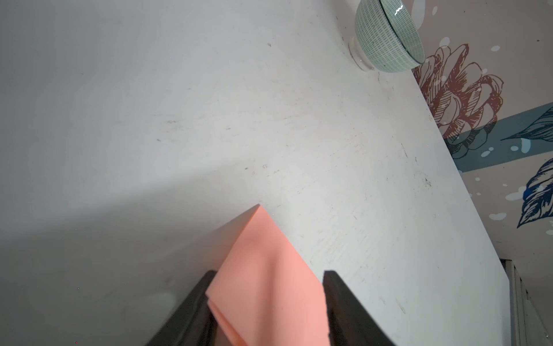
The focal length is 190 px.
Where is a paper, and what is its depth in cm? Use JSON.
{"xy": [265, 292], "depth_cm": 9.4}
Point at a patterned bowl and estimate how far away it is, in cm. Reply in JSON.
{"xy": [384, 43], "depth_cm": 22.4}
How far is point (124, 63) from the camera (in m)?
0.10
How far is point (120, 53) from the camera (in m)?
0.10
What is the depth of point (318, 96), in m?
0.20
